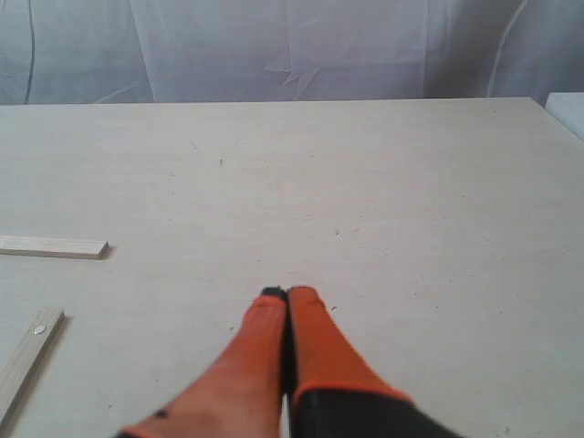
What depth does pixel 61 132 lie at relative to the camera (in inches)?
22.85

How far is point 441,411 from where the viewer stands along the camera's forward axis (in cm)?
27.9

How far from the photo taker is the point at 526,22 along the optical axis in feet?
2.360

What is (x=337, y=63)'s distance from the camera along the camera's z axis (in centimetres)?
76.0

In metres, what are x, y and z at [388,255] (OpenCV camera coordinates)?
(0.084, 0.048, 0.389)

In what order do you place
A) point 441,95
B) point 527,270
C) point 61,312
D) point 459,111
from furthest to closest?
point 441,95, point 459,111, point 527,270, point 61,312

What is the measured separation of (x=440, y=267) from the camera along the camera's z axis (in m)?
0.377

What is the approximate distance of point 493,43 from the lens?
73.9 centimetres

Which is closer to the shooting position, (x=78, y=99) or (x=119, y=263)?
(x=119, y=263)

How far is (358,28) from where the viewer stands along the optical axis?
0.725 meters

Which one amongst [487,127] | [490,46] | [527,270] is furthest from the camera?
[490,46]

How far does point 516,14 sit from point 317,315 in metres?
0.771

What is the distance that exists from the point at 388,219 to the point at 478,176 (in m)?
0.129

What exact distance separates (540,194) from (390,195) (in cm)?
15.0

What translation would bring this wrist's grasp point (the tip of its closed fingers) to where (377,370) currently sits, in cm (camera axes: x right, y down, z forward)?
(5.8, 8.2, 18.1)

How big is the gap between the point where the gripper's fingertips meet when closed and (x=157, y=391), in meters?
0.212

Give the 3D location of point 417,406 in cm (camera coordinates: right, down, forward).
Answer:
(7.8, 12.8, 28.1)

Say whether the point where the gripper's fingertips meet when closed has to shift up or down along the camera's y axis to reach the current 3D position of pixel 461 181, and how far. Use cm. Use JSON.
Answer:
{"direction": "up", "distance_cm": 5.2}

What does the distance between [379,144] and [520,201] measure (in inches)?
6.61

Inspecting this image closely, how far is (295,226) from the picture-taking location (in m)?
0.423

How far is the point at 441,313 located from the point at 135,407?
8.71 inches

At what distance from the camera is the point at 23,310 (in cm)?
34.7

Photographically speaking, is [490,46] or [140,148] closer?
[140,148]

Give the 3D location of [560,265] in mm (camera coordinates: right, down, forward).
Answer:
(224, 54, 378)

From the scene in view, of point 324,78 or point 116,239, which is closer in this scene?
point 116,239

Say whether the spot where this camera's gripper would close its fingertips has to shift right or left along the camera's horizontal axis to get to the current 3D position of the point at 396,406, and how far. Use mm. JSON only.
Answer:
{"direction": "right", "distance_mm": 16}

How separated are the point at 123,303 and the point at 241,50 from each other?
0.519 metres
